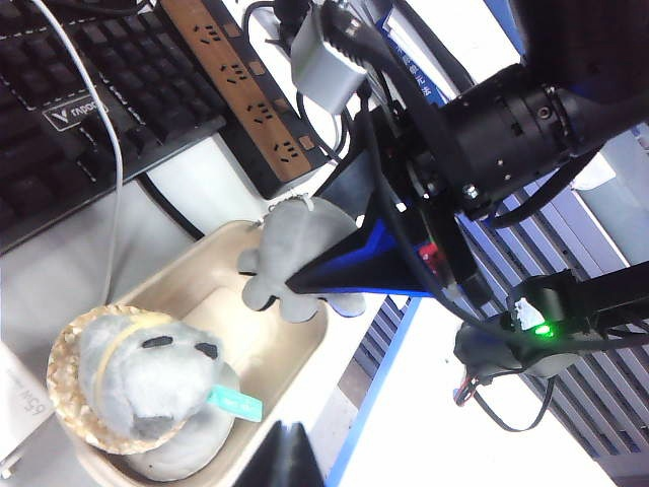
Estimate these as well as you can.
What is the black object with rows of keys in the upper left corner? A computer keyboard
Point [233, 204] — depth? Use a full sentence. The estimated depth of point [233, 204] from the camera is 39.7 cm.
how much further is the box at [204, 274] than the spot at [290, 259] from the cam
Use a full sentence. Relative to the camera, the box at [204, 274] is deeper than the spot at [290, 259] by 9.3 cm.
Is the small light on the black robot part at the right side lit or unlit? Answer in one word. Lit
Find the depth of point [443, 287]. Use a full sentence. The z-distance from the camera to point [443, 287] is 20.4 cm.
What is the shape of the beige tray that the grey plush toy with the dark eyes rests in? Rectangular with rounded corners
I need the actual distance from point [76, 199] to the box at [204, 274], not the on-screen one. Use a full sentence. The 3D distance between point [76, 199] and the box at [204, 274] comes to 9.8 cm.
